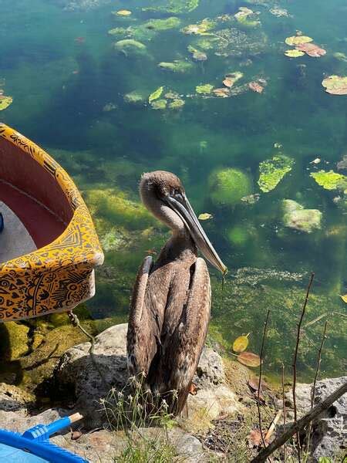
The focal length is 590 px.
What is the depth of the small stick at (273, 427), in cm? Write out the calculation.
Endpoints: (282, 409), (264, 441)
Real span: about 18.9 cm
Span in the image = sqrt((282 - 264)^2 + (441 - 409)^2) = 37 px
Depth = focal length * real span / span in the image = 590 * 18.9 / 37 = 301.4 cm
